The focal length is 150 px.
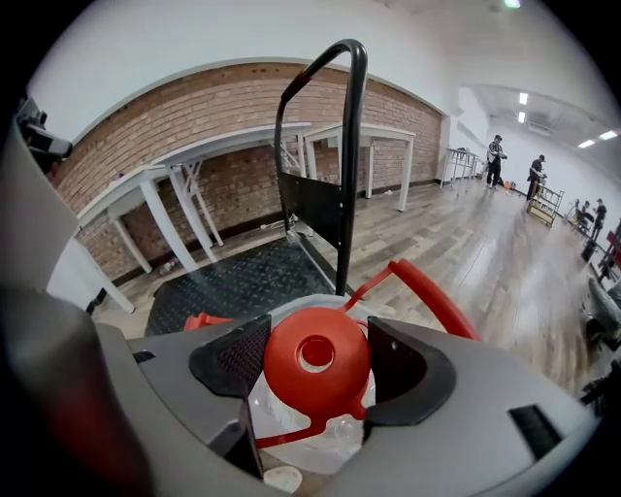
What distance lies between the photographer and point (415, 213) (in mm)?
1327

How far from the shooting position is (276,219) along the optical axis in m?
1.42

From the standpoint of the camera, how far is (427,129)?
1680mm

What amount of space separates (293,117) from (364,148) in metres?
0.87

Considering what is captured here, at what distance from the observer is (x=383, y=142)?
1.50 meters

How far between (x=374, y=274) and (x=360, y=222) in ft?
1.97

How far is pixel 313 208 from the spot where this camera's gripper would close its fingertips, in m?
0.30

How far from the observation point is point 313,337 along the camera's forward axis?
8.1 centimetres

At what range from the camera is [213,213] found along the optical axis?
3.667ft

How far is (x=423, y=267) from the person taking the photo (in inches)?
29.75

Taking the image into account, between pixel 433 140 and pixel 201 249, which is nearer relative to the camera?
pixel 201 249

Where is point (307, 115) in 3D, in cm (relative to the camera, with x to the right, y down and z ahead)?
(-8.3, -116.7, 104.1)

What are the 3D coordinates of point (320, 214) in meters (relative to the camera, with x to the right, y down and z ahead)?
(0.010, -0.080, 0.338)

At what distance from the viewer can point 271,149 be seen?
1083mm

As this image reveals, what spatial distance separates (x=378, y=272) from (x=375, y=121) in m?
1.70

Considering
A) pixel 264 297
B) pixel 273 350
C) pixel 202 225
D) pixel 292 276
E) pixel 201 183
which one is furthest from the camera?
pixel 202 225

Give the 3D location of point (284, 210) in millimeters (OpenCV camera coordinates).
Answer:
(-155, -185, 696)

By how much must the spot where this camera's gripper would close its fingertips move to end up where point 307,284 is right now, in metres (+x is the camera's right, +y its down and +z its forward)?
(-0.028, 0.085, 0.433)

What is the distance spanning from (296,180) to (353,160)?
0.786 feet

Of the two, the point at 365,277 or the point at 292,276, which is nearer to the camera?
the point at 292,276

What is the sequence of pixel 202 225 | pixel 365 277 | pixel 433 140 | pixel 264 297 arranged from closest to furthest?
1. pixel 264 297
2. pixel 365 277
3. pixel 202 225
4. pixel 433 140

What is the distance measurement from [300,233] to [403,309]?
650 millimetres

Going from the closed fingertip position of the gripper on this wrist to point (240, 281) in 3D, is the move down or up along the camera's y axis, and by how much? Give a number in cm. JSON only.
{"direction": "down", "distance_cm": 9.1}

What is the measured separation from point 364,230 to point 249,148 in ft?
3.76

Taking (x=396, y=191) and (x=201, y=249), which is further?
(x=396, y=191)

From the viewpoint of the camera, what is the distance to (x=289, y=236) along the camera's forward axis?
0.78m

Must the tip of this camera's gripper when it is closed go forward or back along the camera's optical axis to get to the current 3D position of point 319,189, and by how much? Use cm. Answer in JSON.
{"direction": "forward", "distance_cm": 19.9}
